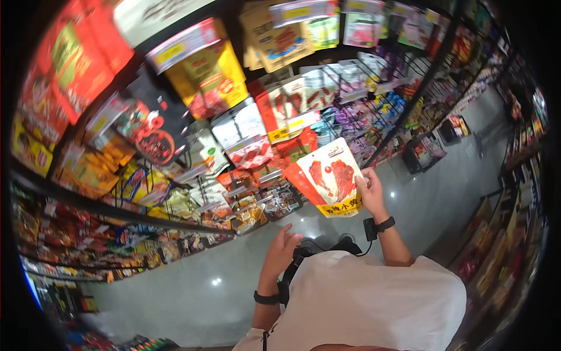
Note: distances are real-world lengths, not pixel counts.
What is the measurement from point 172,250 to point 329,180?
152.5cm

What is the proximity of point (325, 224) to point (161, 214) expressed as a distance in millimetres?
1237

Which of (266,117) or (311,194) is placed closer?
(311,194)

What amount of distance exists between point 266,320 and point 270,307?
0.044 meters

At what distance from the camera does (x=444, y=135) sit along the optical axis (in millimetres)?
1296

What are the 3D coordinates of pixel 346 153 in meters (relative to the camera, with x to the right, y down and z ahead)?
(0.168, -0.054, 0.434)

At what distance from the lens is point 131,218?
1224 mm

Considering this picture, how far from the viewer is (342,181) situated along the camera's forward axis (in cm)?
47.7

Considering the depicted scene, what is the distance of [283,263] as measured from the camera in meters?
0.397

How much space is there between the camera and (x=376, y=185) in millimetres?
435

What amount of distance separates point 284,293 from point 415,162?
154.9cm

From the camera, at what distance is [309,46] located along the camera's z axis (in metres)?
0.384

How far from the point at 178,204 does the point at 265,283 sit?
0.620 m

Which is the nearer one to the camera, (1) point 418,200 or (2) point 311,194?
(2) point 311,194

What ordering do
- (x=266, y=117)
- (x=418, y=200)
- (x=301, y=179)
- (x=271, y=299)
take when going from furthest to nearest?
(x=418, y=200)
(x=266, y=117)
(x=301, y=179)
(x=271, y=299)

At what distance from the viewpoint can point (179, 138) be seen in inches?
14.24

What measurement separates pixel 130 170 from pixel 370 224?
0.870 meters

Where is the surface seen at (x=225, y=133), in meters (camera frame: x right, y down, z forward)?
(-0.178, -0.133, 0.546)

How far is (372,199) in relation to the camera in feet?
1.430

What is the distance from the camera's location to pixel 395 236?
399mm

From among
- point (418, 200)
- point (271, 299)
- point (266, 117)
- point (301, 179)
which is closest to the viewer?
point (271, 299)

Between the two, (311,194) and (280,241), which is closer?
(280,241)

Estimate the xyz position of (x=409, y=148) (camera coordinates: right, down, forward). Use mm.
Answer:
(1164, -235, 1308)
